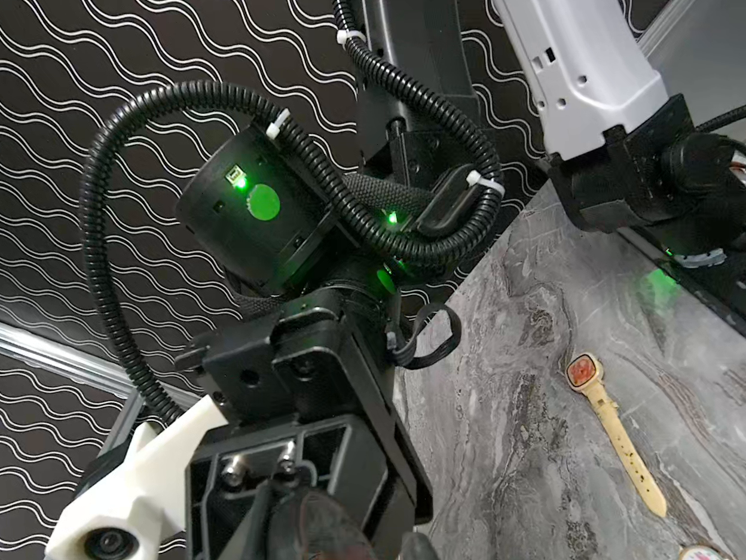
Give me the fingertip distance to the black strap.
0.081 m
